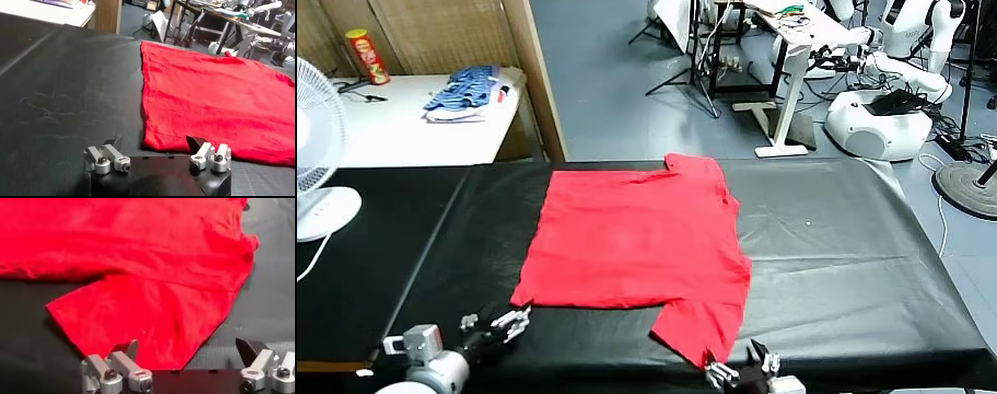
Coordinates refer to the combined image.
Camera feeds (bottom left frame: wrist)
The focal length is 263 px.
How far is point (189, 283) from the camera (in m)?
0.303
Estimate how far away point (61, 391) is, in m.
0.219
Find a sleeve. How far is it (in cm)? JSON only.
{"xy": [150, 311], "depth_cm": 26.2}
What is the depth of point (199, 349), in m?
0.249
